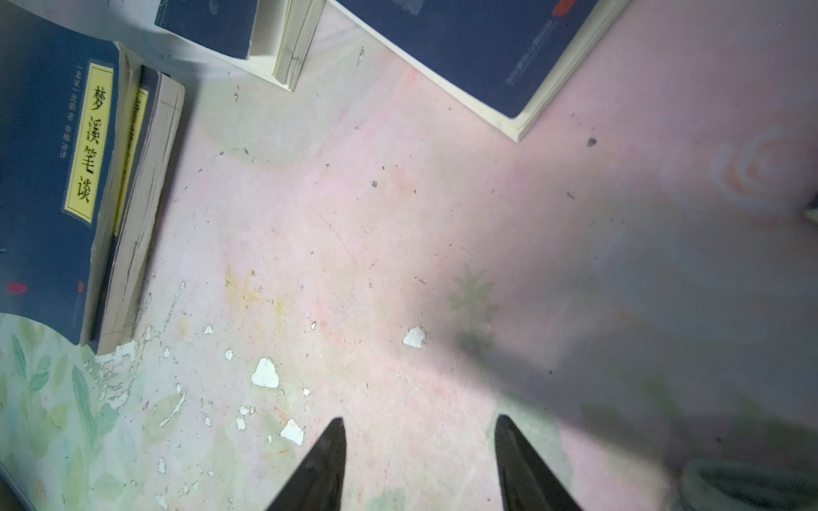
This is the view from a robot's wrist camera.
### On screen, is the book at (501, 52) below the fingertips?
No

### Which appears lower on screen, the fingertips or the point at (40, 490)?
The point at (40, 490)

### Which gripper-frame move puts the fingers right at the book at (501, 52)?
Right: 0.035 m; up: 0.105 m; forward: 0.070 m

